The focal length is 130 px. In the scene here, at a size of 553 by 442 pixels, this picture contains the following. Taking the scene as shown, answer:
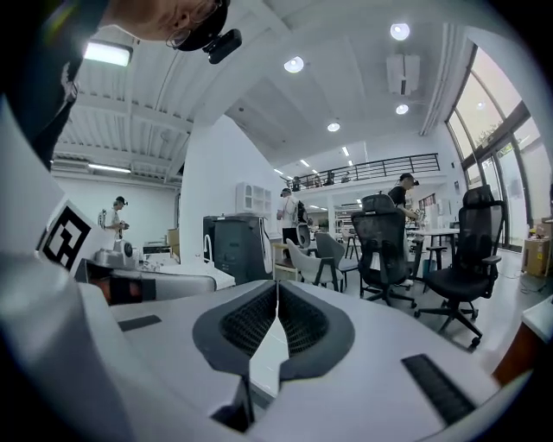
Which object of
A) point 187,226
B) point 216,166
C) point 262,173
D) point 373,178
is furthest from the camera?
point 373,178

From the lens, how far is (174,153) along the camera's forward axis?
2.21 meters

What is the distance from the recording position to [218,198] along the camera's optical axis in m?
2.50

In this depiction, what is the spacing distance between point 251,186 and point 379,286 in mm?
2916

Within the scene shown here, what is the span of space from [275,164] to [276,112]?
312.3cm

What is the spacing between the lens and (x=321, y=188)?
5.89 metres

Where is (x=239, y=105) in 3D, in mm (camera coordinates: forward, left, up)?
(4125, 1486, 4428)

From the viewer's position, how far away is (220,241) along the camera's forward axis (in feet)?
4.87

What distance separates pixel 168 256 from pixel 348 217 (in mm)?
6265

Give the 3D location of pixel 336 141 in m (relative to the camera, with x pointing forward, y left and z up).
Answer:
(5.363, -2.781, 3.629)

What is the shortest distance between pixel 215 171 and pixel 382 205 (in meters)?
2.78

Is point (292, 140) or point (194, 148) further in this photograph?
point (292, 140)

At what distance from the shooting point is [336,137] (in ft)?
17.33

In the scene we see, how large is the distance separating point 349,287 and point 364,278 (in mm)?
685

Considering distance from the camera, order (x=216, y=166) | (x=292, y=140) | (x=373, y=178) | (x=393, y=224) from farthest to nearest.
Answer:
(x=292, y=140) → (x=373, y=178) → (x=216, y=166) → (x=393, y=224)

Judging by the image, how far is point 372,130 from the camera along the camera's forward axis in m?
4.20

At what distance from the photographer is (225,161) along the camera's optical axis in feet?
8.82

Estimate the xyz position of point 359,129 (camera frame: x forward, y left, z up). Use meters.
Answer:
(4.511, -3.577, 3.835)

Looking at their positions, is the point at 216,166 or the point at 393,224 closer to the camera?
the point at 393,224

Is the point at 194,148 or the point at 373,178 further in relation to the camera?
the point at 373,178

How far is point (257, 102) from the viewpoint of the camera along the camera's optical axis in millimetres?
4047

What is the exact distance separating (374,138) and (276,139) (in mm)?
4647

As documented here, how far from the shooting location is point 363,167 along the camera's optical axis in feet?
15.71
